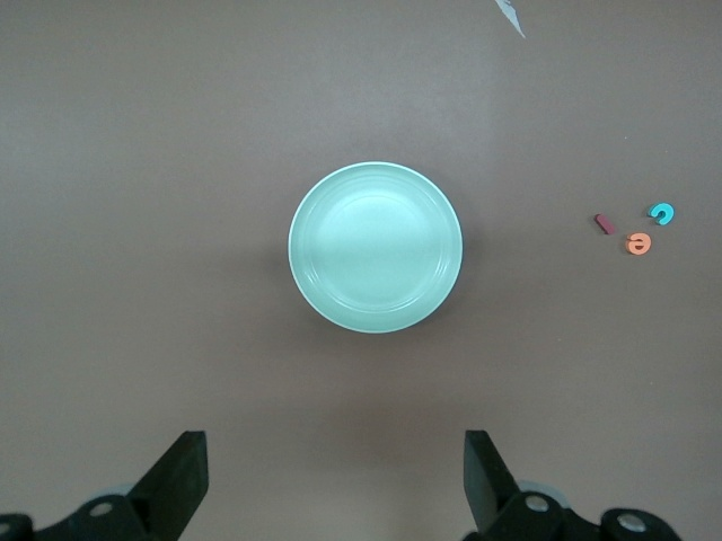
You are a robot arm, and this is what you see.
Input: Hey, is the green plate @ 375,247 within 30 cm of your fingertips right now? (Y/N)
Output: N
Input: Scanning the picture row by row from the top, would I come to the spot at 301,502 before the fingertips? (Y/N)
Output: N
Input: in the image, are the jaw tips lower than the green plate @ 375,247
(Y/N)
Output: Y
